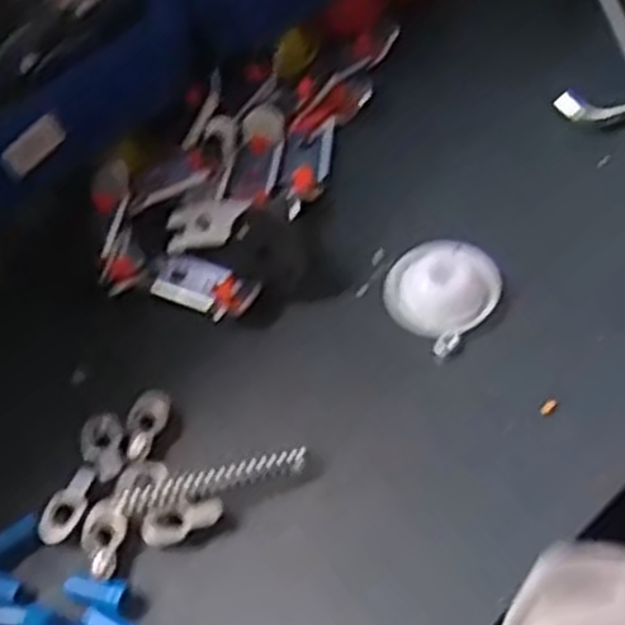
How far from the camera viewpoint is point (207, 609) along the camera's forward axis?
361 millimetres

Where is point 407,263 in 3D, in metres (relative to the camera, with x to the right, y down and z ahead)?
(0.045, -0.022, 0.440)

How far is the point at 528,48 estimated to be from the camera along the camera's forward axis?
0.525m

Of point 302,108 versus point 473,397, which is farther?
point 302,108

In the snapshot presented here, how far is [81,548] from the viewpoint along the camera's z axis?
0.375 meters

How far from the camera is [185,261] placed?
45.2 cm

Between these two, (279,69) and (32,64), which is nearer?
(32,64)

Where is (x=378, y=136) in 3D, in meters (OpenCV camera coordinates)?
(0.035, -0.092, 0.502)

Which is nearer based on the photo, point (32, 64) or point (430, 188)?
point (32, 64)

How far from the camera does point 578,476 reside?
1.242 feet

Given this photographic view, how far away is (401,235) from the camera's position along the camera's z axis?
1.515ft

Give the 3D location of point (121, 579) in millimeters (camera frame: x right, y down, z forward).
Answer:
(-78, 110, 365)

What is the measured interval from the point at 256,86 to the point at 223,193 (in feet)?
0.229

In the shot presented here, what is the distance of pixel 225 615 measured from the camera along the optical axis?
359mm

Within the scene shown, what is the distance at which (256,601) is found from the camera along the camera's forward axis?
0.360 metres

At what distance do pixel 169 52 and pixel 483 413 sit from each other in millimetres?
240

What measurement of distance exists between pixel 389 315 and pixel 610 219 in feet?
0.394

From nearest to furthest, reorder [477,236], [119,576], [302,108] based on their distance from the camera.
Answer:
[119,576] < [477,236] < [302,108]

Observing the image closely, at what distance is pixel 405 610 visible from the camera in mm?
349

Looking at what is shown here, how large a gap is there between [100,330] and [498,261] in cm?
19.3

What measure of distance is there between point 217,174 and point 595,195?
0.189 metres

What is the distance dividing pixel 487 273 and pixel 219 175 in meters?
0.144

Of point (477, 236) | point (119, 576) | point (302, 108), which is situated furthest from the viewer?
point (302, 108)
